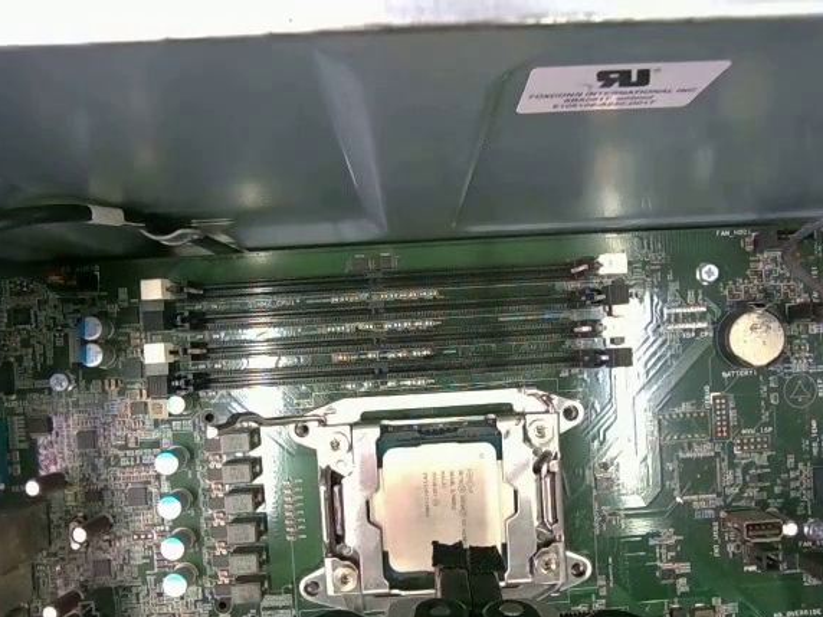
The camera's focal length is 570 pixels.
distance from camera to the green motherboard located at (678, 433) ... 20.6 cm.
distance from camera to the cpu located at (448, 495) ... 19.5 cm.
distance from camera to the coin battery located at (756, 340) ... 20.0 cm.
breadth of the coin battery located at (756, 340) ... 2.4 cm.
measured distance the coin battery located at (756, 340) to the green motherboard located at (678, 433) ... 4.3 cm.
